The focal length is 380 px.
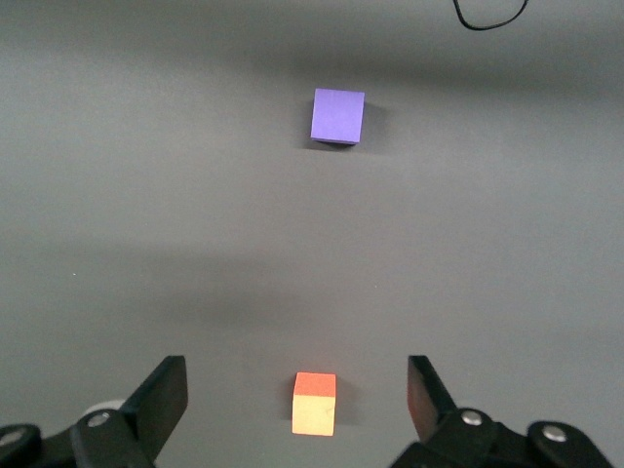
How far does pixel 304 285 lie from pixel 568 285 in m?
0.388

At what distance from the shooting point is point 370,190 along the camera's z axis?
53.8 centimetres

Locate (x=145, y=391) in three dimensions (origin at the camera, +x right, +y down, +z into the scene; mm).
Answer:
(-55, 51, 122)

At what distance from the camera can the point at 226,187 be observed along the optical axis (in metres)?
0.546

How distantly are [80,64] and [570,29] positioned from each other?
66.6cm

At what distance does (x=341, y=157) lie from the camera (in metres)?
0.532

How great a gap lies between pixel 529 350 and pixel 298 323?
353 millimetres

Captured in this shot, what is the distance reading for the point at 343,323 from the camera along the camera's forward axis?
1.883 ft

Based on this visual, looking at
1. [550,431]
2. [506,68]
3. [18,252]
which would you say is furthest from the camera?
[18,252]

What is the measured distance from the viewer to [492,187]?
1.737 ft

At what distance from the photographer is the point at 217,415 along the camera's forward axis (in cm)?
61.1

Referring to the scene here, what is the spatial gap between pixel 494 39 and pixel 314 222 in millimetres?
344

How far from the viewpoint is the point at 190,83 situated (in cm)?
52.3

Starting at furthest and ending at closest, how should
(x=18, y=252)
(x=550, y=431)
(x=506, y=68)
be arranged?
1. (x=18, y=252)
2. (x=506, y=68)
3. (x=550, y=431)

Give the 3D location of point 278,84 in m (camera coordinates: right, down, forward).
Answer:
(-0.050, -0.208, 0.519)

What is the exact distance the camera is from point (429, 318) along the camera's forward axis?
1.859 ft

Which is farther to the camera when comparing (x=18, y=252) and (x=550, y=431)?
(x=18, y=252)

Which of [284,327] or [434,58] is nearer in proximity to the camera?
[434,58]

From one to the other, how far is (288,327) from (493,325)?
310 millimetres

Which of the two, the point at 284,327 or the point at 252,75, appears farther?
the point at 284,327

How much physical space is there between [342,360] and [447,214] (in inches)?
10.64

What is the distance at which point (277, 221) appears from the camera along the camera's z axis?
1.809ft

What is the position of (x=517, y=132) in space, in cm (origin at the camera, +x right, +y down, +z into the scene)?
(27.8, -14.2, 51.5)
